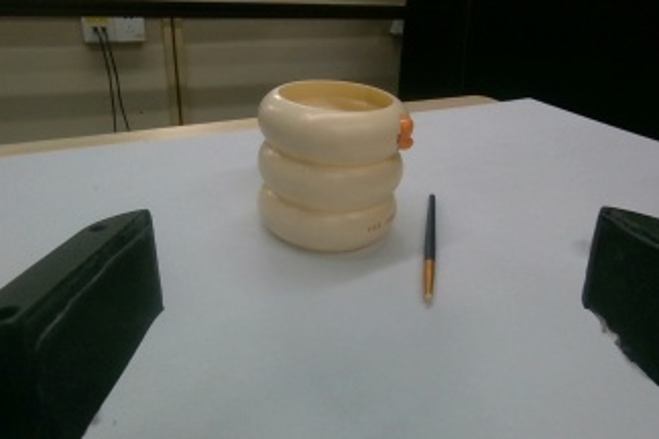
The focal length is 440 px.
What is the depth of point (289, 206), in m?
0.293
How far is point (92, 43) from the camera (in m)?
1.313
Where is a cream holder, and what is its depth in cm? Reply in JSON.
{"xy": [334, 124], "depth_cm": 26.0}
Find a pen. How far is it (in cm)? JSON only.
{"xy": [430, 210], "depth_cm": 36.0}
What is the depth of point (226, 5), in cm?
111.8
